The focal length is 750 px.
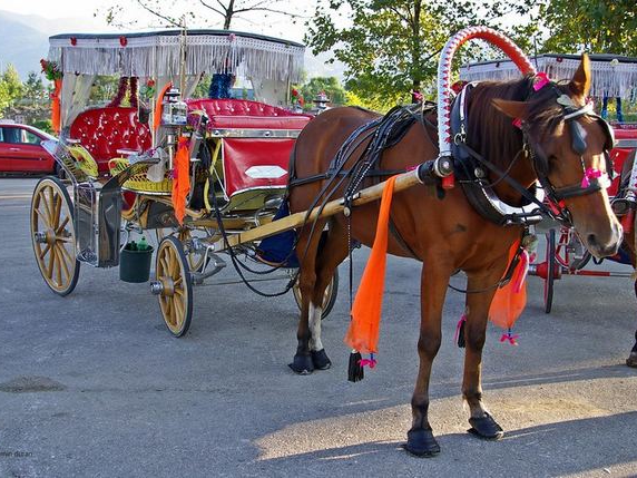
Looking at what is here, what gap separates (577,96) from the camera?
3.55 meters

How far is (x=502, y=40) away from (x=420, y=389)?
199cm

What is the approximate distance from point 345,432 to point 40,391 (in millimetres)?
2063

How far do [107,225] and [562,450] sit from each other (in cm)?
442

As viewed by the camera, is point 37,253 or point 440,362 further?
point 37,253

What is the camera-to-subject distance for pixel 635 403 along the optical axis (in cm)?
496

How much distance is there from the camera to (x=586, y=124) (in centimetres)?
346

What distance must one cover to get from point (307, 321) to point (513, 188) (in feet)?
7.00

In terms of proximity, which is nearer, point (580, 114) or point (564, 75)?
point (580, 114)

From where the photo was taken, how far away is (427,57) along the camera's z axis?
48.6ft

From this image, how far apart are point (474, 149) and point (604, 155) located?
68cm

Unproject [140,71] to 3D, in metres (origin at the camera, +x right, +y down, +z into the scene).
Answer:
(-1.62, -1.53, 6.80)

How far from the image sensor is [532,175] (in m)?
3.91

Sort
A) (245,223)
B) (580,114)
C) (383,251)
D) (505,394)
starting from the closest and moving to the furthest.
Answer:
(580,114) → (383,251) → (505,394) → (245,223)

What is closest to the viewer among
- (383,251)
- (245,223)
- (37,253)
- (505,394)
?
(383,251)

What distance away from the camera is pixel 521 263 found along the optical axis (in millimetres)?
4664

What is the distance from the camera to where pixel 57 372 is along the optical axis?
5.28 m

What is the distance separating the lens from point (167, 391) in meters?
4.98

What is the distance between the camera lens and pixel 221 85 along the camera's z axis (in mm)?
7381

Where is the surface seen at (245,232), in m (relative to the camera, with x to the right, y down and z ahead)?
(-0.59, -0.05, 6.00)

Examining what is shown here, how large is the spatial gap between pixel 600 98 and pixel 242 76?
4.87m

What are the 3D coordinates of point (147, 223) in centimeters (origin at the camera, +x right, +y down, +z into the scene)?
(-169, -15, 736)

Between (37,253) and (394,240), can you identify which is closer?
(394,240)
